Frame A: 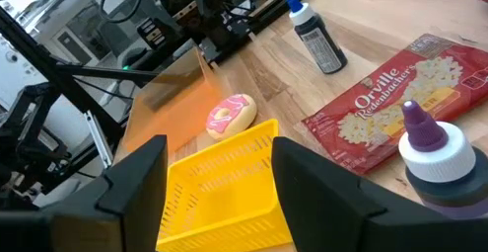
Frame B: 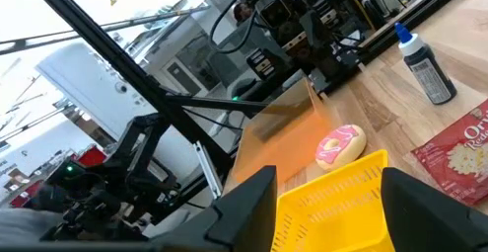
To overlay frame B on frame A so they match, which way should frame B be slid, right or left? Left
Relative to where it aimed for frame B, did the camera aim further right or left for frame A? Right
